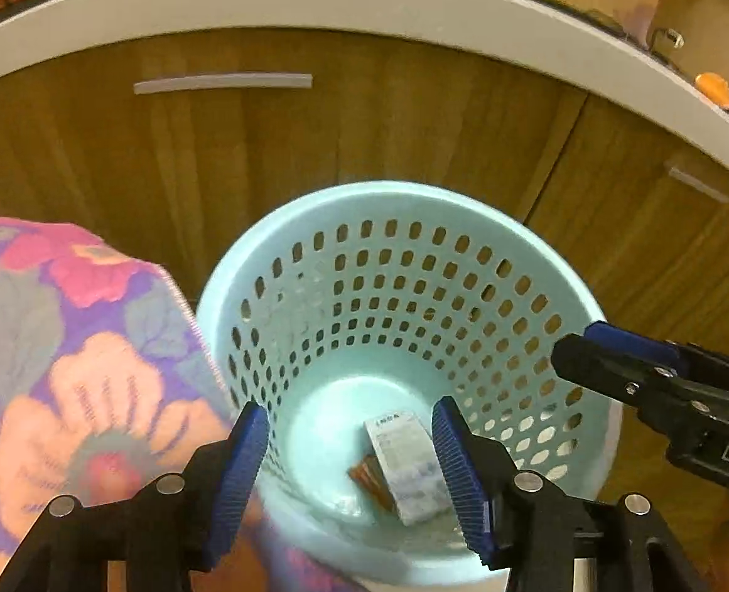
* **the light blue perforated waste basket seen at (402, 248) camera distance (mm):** 325
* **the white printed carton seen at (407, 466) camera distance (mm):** 314
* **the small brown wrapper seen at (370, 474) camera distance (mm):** 348
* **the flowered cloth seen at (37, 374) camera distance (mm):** 105
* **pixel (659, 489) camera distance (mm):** 541
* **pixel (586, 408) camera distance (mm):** 220
